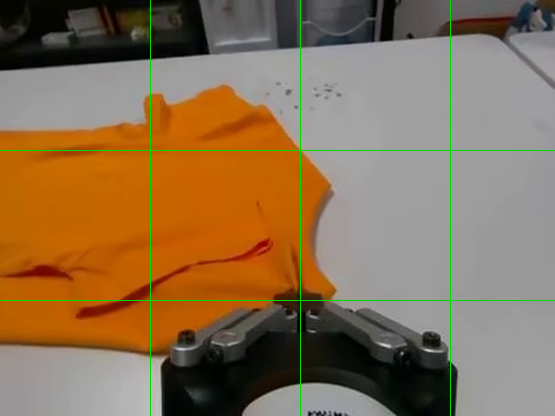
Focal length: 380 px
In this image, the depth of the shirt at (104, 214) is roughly 14.6 inches.
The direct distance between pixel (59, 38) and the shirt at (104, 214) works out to 69.0 inches.
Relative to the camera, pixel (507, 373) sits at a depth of 9.3 inches.
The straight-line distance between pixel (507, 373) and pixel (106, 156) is 17.2 inches.
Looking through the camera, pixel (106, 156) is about 17.3 inches away.
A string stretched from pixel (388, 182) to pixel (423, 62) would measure 11.2 inches.
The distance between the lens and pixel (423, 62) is 21.8 inches.
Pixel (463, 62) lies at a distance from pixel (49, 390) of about 24.3 inches.
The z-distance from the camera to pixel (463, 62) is 21.4 inches.
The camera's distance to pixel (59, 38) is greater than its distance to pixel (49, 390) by 57.2 inches.
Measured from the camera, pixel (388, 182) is 14.7 inches away.
